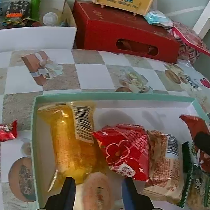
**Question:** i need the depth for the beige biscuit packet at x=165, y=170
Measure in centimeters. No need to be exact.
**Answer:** ~16 cm

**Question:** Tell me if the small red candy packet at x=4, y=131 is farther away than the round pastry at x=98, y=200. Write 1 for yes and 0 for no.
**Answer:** 1

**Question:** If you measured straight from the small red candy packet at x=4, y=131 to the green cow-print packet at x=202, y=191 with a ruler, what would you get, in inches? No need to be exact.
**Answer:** ~10 in

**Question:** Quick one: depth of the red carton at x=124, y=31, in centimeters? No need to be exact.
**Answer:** ~44 cm

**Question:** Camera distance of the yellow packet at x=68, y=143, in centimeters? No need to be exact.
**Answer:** ~15 cm

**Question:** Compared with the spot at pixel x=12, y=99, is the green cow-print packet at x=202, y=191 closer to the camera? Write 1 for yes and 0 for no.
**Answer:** 1

